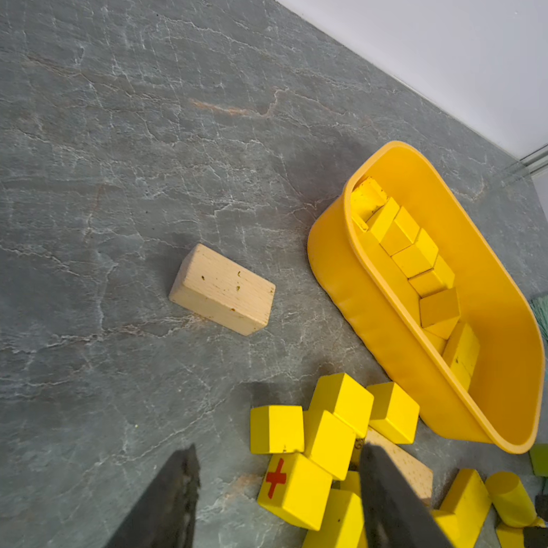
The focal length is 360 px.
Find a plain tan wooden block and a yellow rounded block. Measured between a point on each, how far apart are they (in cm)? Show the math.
Plain tan wooden block: pixel (215, 288), depth ≈ 21.6 cm
Yellow rounded block: pixel (395, 409), depth ≈ 26.1 cm
Offset across the image ≈ 15.1 cm
Depth offset = 26.1 − 21.6 = 4.5 cm
Total distance = √(offset across the image² + depth offset²) = √(15.1² + 4.5²) = 15.8 cm
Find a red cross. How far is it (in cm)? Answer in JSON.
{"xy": [275, 477], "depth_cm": 21.5}
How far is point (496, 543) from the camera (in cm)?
31.4
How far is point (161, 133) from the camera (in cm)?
26.8
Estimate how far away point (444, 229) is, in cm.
36.0
